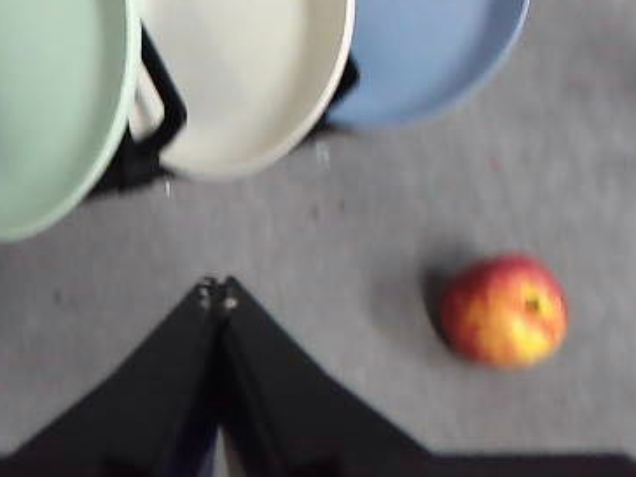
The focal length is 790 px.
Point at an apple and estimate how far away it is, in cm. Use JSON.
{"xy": [505, 313], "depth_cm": 50.2}
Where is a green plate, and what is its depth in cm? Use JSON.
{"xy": [13, 4], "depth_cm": 43.8}
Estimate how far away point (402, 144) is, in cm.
62.5
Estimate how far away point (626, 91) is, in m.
0.75
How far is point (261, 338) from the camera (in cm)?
10.7
